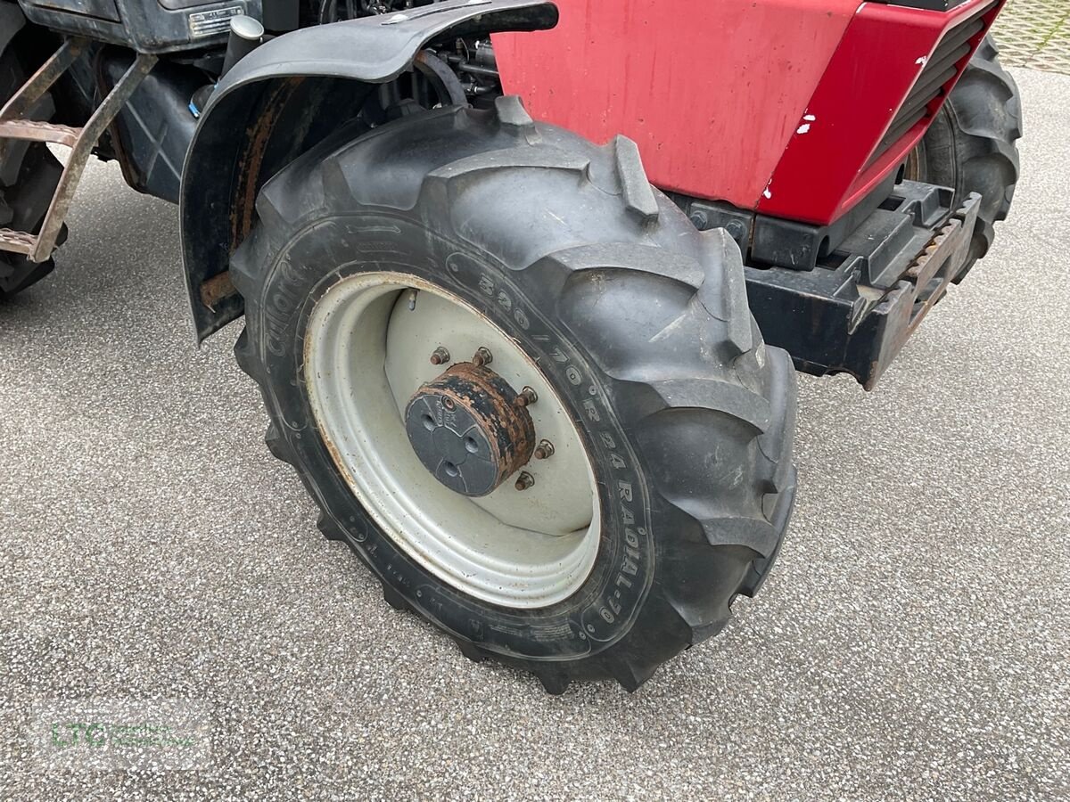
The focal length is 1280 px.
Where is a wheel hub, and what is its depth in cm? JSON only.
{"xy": [470, 429], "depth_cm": 236.3}
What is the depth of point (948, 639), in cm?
268.7
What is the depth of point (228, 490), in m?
3.029
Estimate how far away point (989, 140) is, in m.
3.297
